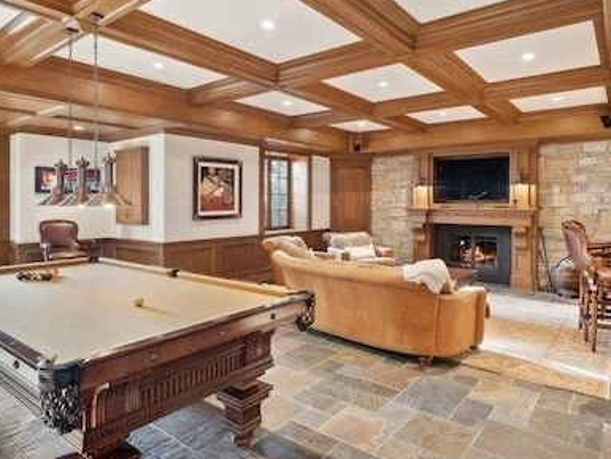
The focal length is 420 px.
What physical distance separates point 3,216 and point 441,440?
6.13 m

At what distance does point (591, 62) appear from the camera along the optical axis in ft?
13.2

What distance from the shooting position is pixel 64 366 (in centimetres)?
153

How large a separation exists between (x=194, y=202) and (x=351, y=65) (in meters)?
3.38

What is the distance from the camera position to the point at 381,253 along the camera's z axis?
25.4ft

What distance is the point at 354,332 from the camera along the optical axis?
165 inches

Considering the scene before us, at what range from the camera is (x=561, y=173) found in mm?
6728

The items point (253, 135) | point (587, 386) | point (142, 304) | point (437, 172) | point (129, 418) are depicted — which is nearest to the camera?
point (129, 418)

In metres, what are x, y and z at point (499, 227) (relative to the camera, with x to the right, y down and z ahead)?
(3.45, -0.05, 7.43)

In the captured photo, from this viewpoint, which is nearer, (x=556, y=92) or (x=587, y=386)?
(x=587, y=386)

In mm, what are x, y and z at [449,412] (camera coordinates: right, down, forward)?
(1006, 1258, 2997)

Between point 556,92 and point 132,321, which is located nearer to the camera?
point 132,321

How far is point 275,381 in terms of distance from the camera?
3.50 meters

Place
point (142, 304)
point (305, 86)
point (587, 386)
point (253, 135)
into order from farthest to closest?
point (253, 135) → point (305, 86) → point (587, 386) → point (142, 304)

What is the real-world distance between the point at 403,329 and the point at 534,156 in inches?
184

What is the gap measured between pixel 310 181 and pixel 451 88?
13.4ft

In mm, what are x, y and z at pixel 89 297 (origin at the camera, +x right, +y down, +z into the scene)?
(-1396, 431, 2734)

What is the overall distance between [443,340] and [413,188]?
189 inches

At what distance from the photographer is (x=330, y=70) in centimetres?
390

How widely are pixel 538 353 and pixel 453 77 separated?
9.31 ft

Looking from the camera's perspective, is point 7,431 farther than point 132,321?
Yes

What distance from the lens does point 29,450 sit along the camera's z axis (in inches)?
102

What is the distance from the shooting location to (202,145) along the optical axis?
626 centimetres
